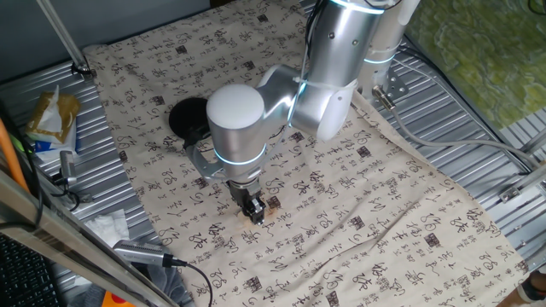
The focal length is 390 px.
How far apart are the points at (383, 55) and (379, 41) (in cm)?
5.8
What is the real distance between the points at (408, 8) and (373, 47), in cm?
15.3
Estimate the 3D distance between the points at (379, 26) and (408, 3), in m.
0.102
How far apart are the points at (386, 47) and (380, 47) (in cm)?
1.8
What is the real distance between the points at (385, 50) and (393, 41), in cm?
3.4
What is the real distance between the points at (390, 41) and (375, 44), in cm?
3.7
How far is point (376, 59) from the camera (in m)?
1.068
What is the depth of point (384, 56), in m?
1.061
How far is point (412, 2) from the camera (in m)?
0.884
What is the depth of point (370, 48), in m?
1.040
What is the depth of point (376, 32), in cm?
99.3
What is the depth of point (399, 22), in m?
0.954
